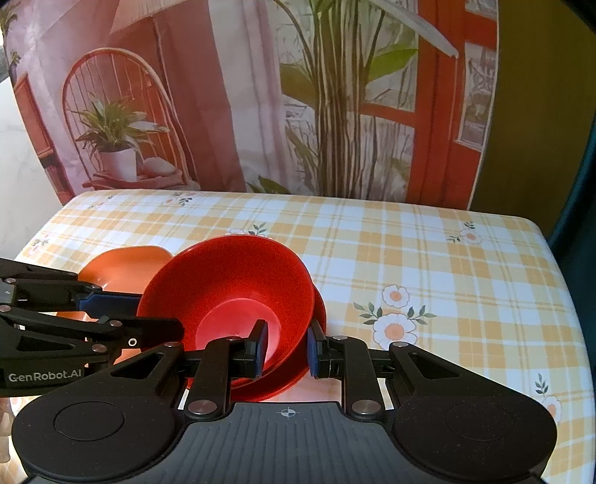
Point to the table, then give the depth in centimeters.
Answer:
(447,261), 27.4 centimeters

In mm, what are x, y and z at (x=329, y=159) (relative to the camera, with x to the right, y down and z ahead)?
(66, -161, 416)

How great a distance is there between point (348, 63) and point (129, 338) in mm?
380

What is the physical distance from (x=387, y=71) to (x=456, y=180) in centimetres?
18.9

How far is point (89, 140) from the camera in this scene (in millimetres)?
535

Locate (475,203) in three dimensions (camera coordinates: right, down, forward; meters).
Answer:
(0.299, -0.090, 0.361)

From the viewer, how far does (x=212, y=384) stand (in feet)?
0.220

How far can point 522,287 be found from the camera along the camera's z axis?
0.749 ft

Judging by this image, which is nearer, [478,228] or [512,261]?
[512,261]

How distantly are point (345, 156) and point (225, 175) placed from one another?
0.781 feet

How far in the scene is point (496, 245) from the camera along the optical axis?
27.9 cm

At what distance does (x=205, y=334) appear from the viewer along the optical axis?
0.616 feet

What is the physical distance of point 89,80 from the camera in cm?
39.7

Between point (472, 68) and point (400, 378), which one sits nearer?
point (400, 378)

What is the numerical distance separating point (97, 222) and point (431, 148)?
57.1cm

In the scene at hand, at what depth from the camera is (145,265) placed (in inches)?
10.69

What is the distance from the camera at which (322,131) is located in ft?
1.251
